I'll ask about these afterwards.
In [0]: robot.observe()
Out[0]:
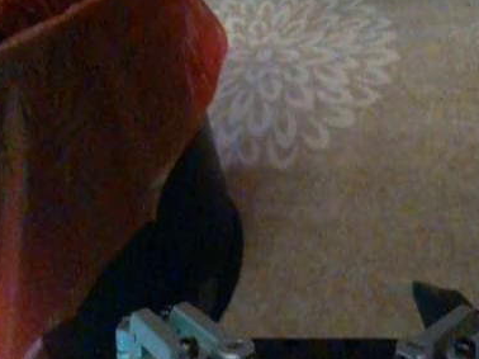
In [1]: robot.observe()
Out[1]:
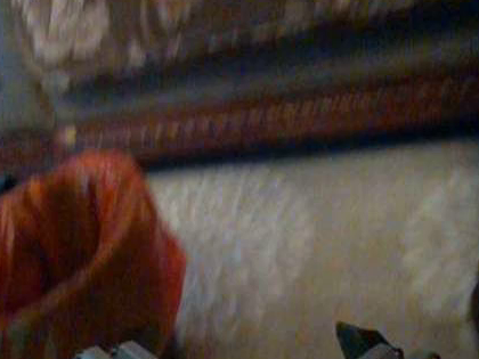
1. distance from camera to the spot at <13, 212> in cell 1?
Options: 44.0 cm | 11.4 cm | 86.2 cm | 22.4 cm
44.0 cm
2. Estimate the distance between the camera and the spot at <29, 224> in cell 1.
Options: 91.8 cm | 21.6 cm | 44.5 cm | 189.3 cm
44.5 cm
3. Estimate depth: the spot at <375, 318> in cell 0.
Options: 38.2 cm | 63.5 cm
38.2 cm
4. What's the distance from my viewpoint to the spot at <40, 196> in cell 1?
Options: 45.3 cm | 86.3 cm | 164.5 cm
45.3 cm
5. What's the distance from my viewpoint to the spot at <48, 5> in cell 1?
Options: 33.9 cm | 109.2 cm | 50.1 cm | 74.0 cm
74.0 cm
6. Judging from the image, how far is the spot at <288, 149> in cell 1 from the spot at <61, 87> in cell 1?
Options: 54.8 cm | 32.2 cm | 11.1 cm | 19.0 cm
54.8 cm
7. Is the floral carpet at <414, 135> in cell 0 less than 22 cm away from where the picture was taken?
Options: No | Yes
No
